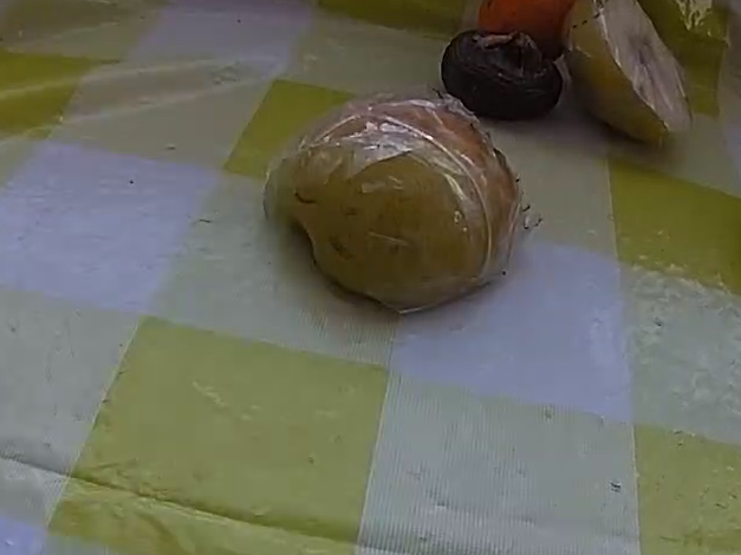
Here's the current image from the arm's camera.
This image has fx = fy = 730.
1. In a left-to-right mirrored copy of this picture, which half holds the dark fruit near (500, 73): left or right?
left
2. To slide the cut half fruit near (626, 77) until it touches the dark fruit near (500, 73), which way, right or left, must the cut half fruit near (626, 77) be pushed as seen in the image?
left
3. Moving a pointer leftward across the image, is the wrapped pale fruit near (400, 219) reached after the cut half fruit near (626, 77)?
yes
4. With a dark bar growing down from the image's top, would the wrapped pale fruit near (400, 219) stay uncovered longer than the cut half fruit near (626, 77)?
yes
